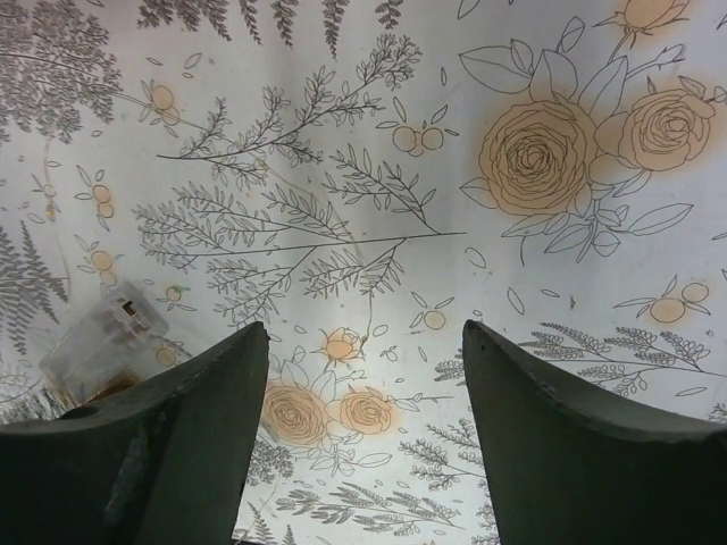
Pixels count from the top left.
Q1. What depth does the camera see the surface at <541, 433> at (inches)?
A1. 3.2 in

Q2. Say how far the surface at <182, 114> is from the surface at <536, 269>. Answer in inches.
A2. 6.3 in

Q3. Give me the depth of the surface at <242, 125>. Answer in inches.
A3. 7.2 in

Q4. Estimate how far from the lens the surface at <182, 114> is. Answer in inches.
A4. 7.4 in

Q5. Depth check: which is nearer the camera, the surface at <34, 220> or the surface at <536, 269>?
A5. The surface at <536, 269>

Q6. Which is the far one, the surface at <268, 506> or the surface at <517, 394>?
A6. The surface at <268, 506>

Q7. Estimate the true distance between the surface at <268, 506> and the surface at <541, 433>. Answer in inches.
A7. 9.4 in

